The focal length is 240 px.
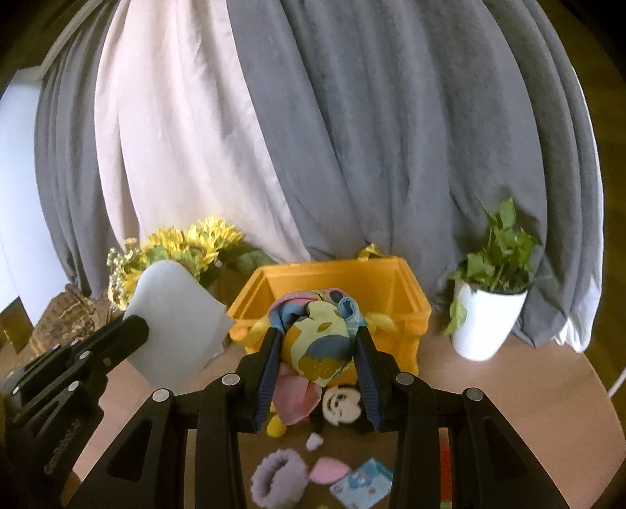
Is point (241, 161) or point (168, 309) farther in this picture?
point (241, 161)

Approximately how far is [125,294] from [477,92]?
67.8 cm

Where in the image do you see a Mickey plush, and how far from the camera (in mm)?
[340,403], 280 mm

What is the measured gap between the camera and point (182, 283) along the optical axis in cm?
13.5

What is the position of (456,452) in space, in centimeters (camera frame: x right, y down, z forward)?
(4.2, 5.5, 4.7)

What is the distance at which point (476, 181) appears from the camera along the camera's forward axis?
353 millimetres

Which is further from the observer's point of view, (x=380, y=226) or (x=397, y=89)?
(x=380, y=226)

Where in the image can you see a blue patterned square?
(362,486)

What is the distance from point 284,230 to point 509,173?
458mm

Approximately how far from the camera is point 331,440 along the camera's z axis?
27.2 cm

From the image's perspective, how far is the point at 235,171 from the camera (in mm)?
404

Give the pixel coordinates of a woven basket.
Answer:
(66,317)

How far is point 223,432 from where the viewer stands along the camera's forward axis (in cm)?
5.0

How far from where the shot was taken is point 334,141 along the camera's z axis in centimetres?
37.6

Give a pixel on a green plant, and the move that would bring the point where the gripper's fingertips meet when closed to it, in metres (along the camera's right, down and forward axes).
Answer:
[500, 260], offset (0.287, -0.050, 0.169)

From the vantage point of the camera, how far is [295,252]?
0.52 metres

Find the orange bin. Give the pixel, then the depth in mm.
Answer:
[336,270], 459 mm

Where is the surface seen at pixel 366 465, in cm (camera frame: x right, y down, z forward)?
(5.8, 23.1, 21.0)

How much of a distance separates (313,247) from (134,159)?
488 mm

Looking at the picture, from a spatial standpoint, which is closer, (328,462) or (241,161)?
(328,462)

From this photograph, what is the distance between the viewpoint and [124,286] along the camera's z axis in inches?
11.16

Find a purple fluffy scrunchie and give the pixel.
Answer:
(277, 478)

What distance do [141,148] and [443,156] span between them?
0.60m
